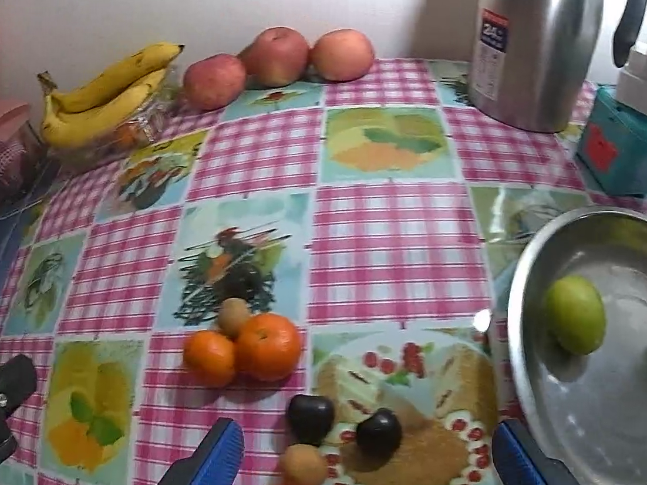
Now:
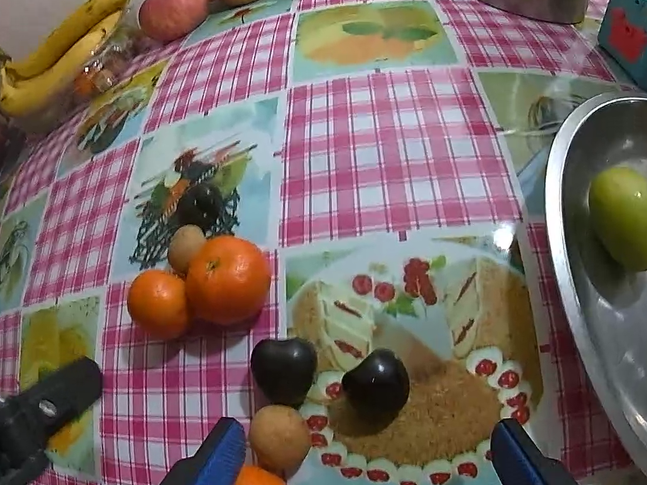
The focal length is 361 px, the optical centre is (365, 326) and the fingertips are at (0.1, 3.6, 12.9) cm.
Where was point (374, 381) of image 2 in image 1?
[378, 430]
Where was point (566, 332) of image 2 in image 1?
[517, 401]
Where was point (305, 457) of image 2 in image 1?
[321, 484]
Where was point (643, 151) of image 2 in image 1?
[599, 255]
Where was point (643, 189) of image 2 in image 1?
[589, 293]
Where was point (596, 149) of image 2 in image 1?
[559, 258]
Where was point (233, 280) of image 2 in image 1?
[278, 350]
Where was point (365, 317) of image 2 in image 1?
[371, 384]
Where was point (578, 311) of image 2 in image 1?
[526, 386]
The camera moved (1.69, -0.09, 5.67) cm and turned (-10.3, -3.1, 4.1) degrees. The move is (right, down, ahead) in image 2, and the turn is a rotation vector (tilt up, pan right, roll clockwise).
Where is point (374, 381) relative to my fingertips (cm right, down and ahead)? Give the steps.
Same point in image 1: (378, 430)
Lens distortion: small
Without the rotation = (378, 430) rotated by (10.3, 3.1, -4.1) degrees = (402, 361)
Disparity in x = 402 - 374 = 28 px
Pixels from centre = 402 - 365 = 37 px
Depth = (focal length * move right - pixels from centre * move ahead) / disparity = (361 * 1.69 - 37 * 5.67) / 28 = (610.09 - 209.79) / 28 = 400.3 / 28 = 14.3 cm
Right of the camera = (x - centre x) * depth / focal length = (374 - 365) * 14.3 / 361 = 0.4 cm
Down from the camera = (y - centre y) * depth / focal length = (381 - 326) * 14.3 / 361 = 2.2 cm
From the fingertips = (right, down, depth) - fingertips = (0.4, 2.2, 14.3) - (0.1, 3.6, 12.9) = (0.3, -1.4, 1.4) cm
Between the fingers? no
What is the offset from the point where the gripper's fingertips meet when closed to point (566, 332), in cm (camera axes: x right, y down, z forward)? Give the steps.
Same point in image 1: (517, 401)
Lens distortion: too large to triangulate
Estimated depth: about 14.7 cm
Right of the camera: about 9.2 cm
Down from the camera: about 0.3 cm
From the fingertips = (right, down, depth) - fingertips = (9.2, 0.3, 14.7) - (0.1, 3.6, 12.9) = (9.1, -3.3, 1.8) cm
Between the fingers? no
